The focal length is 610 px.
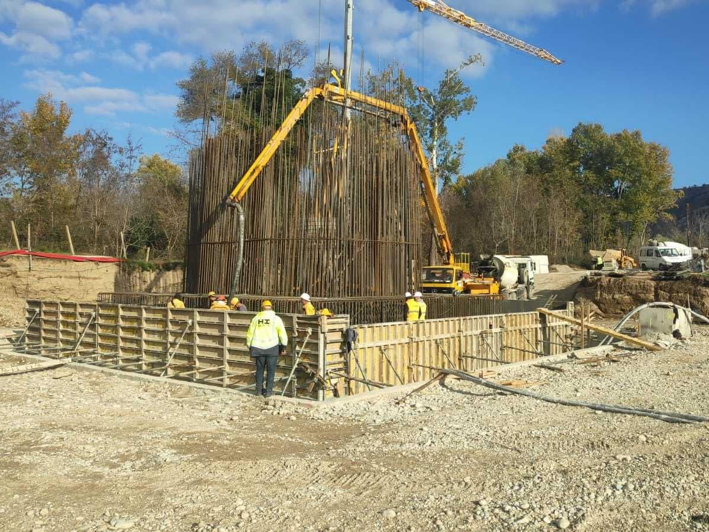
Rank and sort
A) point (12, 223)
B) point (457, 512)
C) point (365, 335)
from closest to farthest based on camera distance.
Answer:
point (457, 512), point (365, 335), point (12, 223)

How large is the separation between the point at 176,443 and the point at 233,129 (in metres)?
14.1

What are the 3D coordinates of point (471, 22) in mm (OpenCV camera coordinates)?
(9474, -19713, 49016)

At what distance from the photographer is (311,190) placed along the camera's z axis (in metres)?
16.2

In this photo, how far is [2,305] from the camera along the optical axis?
79.4 ft

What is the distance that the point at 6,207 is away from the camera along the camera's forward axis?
32646mm

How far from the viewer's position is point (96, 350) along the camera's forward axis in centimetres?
1416

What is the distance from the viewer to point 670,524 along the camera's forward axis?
453 centimetres

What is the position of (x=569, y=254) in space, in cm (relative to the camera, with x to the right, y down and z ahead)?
(1726, -93, 4814)

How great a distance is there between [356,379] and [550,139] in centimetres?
5047

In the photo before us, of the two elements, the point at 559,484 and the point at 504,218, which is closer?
the point at 559,484

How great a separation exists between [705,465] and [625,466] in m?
0.79

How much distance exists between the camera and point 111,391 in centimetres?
1074

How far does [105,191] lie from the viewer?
122 feet

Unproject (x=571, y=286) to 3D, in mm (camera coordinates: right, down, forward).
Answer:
(12421, 1166, 34362)

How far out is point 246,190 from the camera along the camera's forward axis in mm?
17115

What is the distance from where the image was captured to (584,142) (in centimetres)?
4918

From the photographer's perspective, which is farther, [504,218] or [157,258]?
[504,218]

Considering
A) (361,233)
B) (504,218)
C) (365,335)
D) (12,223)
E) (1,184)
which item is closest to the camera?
(365,335)

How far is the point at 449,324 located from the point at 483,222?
38432mm

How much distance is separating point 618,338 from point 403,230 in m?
6.63

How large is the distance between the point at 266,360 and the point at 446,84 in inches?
1457

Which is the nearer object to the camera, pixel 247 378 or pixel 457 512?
pixel 457 512
